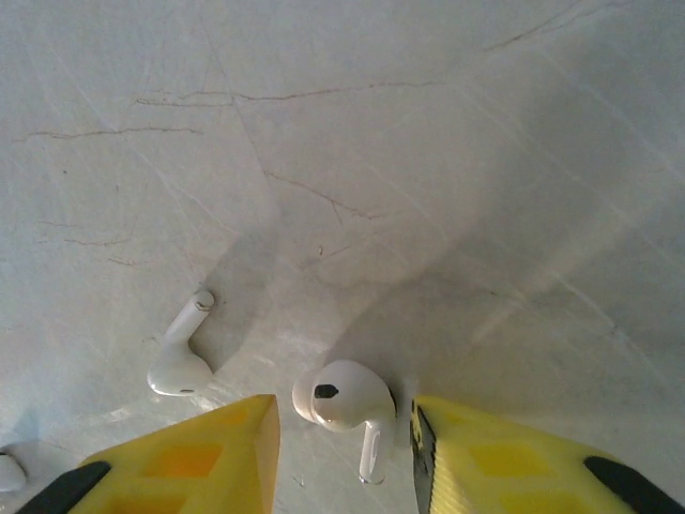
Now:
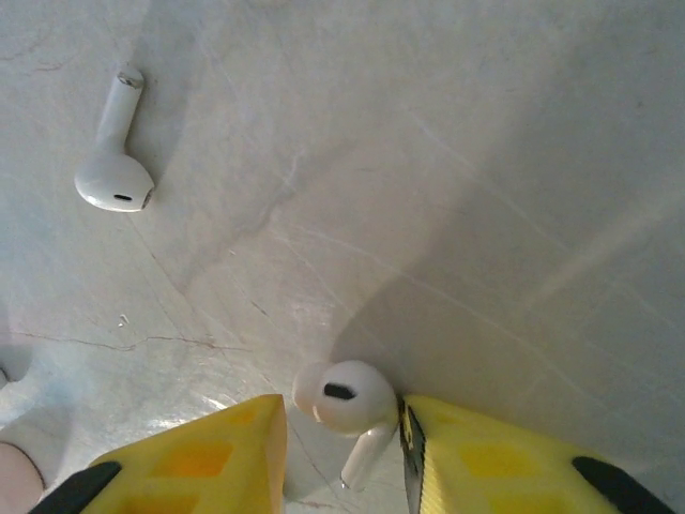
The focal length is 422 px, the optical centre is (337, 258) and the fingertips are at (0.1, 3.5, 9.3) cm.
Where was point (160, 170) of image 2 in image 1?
[218, 364]
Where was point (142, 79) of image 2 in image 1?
[213, 302]
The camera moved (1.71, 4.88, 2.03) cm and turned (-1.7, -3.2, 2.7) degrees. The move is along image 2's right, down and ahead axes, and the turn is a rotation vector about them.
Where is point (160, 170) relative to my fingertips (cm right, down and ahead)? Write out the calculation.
Same point in image 1: (218, 364)
Lens distortion: small
With the camera's turn undone = (218, 364) rotated by (1.7, 3.2, -2.7) degrees = (249, 354)
Shift in y = 354 - 170 = 184 px
Pixels from centre = 354 - 258 = 96 px
Depth = (focal length * move down - pixels from centre * move ahead) / shift = (422 * 4.88 - 96 * 2.03) / 184 = (2059.36 - 194.88) / 184 = 1864.48 / 184 = 10.1 cm
Right of the camera = (x - centre x) * depth / focal length = (160 - 337) * 10.1 / 422 = -4.2 cm
Down from the camera = (y - centre y) * depth / focal length = (170 - 258) * 10.1 / 422 = -2.1 cm
From the fingertips = (right, down, depth) - fingertips = (-4.2, -2.1, 10.1) - (0.1, 3.5, 9.3) = (-4.3, -5.6, 0.8) cm
Between the fingers? no
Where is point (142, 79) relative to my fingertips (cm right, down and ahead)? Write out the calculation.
Same point in image 1: (213, 302)
Lens distortion: small
With the camera's turn undone = (213, 302) rotated by (1.7, 3.2, -2.7) degrees = (240, 294)
Shift in y = 294 - 79 = 215 px
Pixels from centre = 294 - 258 = 36 px
Depth = (focal length * move down - pixels from centre * move ahead) / shift = (422 * 4.88 - 36 * 2.03) / 215 = (2059.36 - 73.08) / 215 = 1986.28 / 215 = 9.2 cm
Right of the camera = (x - centre x) * depth / focal length = (142 - 337) * 9.2 / 422 = -4.3 cm
Down from the camera = (y - centre y) * depth / focal length = (79 - 258) * 9.2 / 422 = -3.9 cm
From the fingertips = (right, down, depth) - fingertips = (-4.3, -3.9, 9.2) - (0.1, 3.5, 9.3) = (-4.4, -7.4, -0.1) cm
Between the fingers? no
